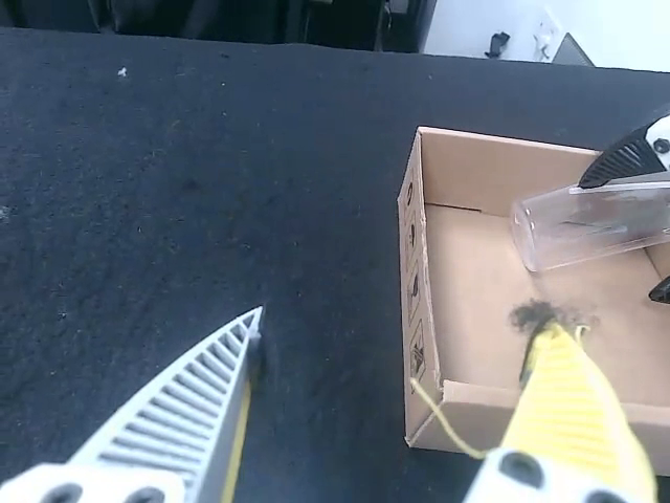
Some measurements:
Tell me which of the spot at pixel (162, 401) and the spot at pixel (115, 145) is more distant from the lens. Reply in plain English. The spot at pixel (115, 145) is further away.
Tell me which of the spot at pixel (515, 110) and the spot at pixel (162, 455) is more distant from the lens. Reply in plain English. The spot at pixel (515, 110) is further away.
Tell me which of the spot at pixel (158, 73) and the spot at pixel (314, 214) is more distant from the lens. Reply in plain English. The spot at pixel (158, 73) is further away.
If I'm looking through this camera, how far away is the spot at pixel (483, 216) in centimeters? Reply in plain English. Depth: 29.6 centimeters.
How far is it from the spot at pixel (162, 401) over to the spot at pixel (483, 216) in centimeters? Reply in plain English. The distance is about 24.6 centimeters.
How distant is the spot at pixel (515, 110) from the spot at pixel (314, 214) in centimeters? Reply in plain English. Around 20.4 centimeters, point to point.
